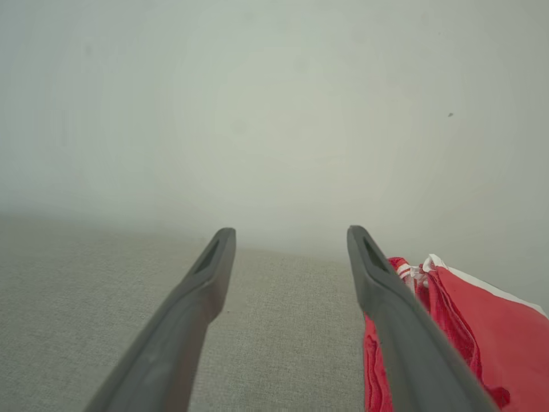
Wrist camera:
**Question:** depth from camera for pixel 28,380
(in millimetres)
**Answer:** 225 millimetres

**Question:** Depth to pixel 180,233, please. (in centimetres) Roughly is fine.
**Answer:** 59 centimetres

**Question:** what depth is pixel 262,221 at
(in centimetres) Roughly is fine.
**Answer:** 54 centimetres

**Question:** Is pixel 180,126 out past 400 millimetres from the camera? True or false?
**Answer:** true

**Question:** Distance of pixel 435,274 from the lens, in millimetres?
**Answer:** 242 millimetres

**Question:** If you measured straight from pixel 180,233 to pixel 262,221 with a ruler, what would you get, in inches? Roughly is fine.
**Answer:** 7 inches

